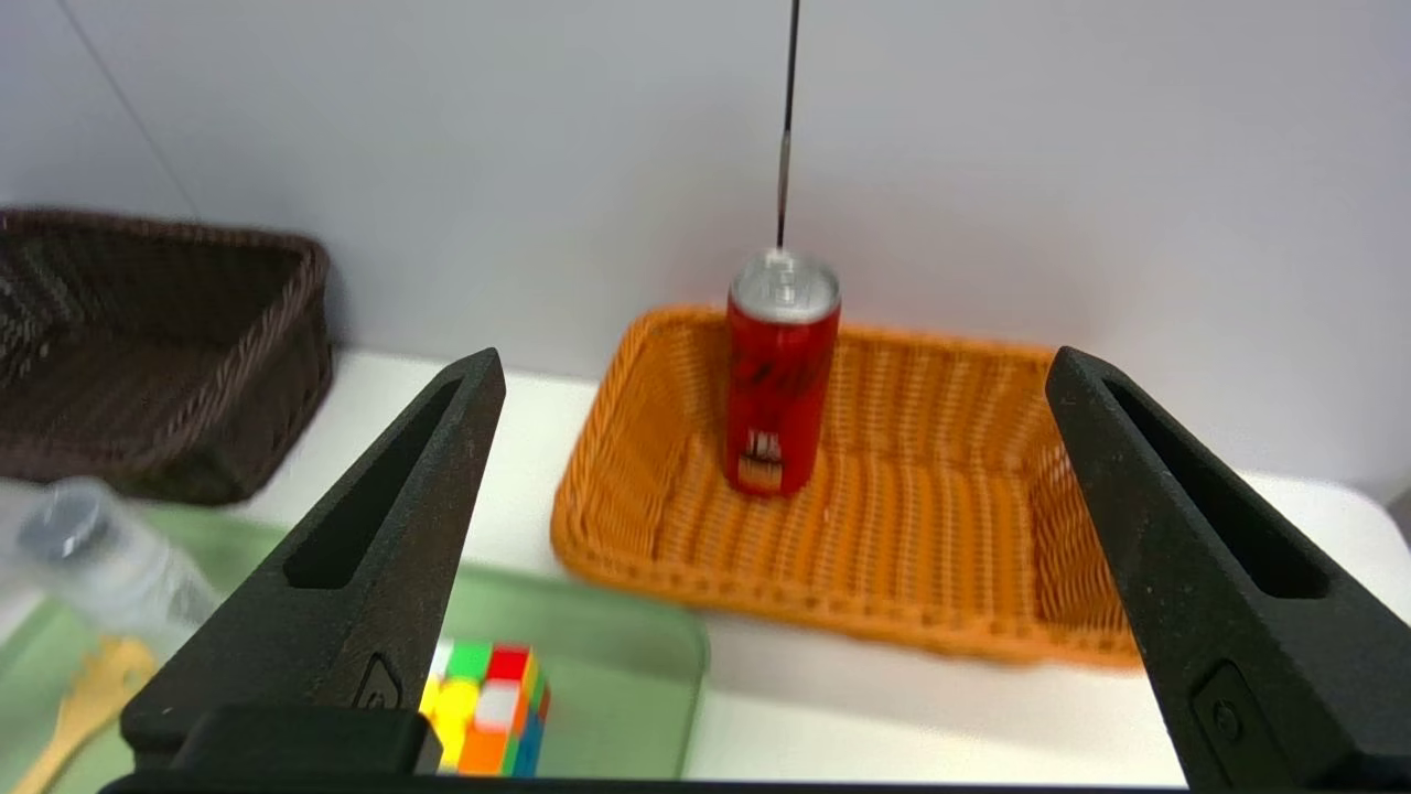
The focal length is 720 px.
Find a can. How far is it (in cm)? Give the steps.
Position in the image: (786, 299)
Edges: (729, 370), (827, 372)
Apparent size = sqrt((827 - 729)^2 + (372 - 370)^2) = 98 px
Actual size: about 5.1 cm
Distance from the camera = focal length * actual size / apparent size = 720 * 5.1 / 98 = 37.5 cm
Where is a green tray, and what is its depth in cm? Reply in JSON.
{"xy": [620, 643], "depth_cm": 39.5}
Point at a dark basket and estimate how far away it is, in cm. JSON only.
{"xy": [163, 332], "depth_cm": 54.8}
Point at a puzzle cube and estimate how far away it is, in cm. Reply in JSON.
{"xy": [487, 687], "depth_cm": 32.3}
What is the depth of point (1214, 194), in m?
0.348
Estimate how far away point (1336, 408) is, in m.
0.429
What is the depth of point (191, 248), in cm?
49.2
